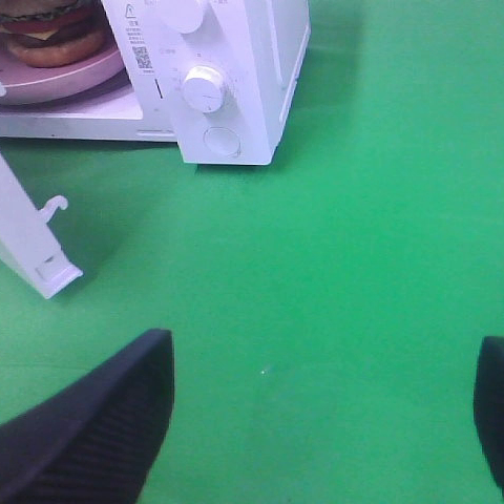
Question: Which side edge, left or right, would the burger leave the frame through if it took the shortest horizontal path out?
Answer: left

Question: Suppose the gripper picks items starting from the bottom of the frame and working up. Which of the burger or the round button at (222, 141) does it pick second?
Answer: the burger

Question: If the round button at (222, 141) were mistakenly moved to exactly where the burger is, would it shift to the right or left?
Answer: left

